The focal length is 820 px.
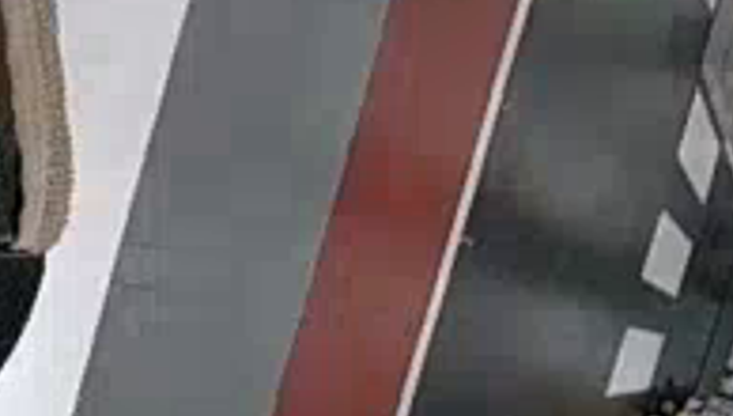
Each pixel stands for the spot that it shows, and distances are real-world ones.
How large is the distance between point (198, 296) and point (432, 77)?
115.8 cm

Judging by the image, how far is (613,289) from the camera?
5652 mm

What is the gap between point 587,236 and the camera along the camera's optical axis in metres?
4.74

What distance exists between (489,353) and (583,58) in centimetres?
144.7

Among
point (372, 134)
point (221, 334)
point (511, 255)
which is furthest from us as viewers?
point (511, 255)

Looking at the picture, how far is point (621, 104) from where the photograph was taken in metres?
4.70

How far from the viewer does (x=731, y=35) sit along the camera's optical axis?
259.73 inches

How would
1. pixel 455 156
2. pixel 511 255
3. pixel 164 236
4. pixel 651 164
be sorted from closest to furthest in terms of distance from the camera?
pixel 164 236 → pixel 455 156 → pixel 511 255 → pixel 651 164

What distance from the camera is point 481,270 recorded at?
3.42 metres

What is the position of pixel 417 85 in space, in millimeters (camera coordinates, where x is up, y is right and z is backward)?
(377, 152, -2568)

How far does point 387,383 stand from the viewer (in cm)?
290.1

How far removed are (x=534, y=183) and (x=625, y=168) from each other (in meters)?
1.59

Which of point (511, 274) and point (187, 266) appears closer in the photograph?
point (187, 266)

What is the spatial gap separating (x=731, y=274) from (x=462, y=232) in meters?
8.78

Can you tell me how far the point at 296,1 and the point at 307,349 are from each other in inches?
39.10

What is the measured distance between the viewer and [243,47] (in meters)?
1.82

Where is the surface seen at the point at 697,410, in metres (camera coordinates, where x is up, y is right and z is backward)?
(-2.314, 3.752, -9.467)

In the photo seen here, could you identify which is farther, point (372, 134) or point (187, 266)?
point (372, 134)

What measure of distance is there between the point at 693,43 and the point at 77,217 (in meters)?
6.13

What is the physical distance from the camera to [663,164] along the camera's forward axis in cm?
602.2

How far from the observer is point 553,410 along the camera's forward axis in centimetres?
500.8

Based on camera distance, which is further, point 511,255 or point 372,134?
point 511,255

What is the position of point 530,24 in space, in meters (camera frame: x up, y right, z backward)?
(0.710, 0.633, -3.267)
